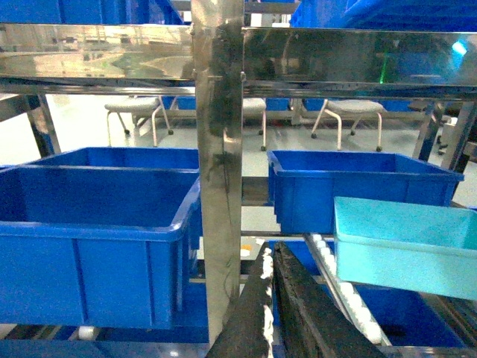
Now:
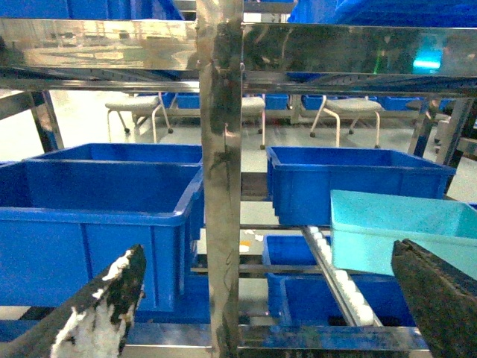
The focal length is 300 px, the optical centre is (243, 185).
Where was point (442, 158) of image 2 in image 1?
[448, 162]
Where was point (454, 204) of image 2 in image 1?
[462, 212]
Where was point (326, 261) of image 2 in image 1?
[330, 271]
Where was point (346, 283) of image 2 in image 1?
[351, 296]
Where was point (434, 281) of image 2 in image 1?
on the gripper
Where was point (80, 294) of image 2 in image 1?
on the gripper
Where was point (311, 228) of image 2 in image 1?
[314, 236]
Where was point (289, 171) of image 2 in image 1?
[291, 177]
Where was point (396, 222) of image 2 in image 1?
[402, 230]
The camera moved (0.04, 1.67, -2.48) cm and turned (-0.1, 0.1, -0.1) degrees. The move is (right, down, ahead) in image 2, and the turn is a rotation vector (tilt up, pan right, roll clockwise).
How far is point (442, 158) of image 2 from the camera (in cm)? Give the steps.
In image 1: (448, 162)
Lens distortion: small
Corrected for the turn = (448, 162) rotated by (0.1, -0.1, 0.1) degrees = (447, 162)
Shift in x = 447 - 442 = 5 px, too small to triangulate
Depth by eye ~ 105.2 cm
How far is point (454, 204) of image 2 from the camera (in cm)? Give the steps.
In image 1: (462, 212)
Lens distortion: small
Corrected for the turn = (462, 212) rotated by (0.1, -0.1, 0.1) degrees = (461, 212)
Shift in y = 212 - 204 = 8 px, too small to triangulate
Depth by eye ~ 73.5 cm
